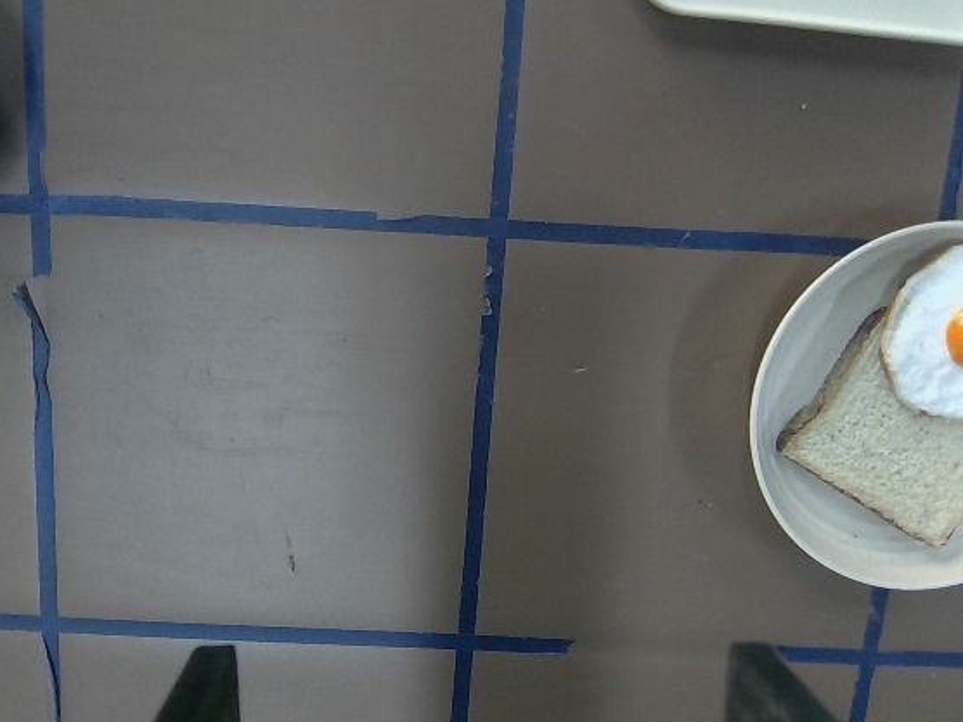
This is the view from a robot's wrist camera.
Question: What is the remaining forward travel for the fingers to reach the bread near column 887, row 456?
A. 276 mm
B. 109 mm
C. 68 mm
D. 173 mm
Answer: A. 276 mm

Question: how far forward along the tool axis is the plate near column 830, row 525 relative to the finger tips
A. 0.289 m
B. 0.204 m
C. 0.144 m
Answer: A. 0.289 m

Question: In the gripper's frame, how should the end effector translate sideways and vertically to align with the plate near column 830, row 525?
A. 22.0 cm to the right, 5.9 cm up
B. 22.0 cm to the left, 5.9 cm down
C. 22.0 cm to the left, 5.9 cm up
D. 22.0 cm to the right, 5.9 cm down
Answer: D. 22.0 cm to the right, 5.9 cm down

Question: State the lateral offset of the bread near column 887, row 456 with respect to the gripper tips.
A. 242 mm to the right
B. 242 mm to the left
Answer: A. 242 mm to the right

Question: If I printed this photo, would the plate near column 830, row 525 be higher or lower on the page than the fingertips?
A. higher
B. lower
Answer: A. higher

